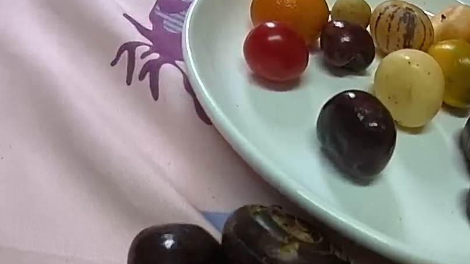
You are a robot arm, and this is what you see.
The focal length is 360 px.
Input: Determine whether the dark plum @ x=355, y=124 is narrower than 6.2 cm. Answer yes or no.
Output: Yes
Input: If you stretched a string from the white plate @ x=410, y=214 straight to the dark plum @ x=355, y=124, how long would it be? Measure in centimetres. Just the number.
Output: 4.6
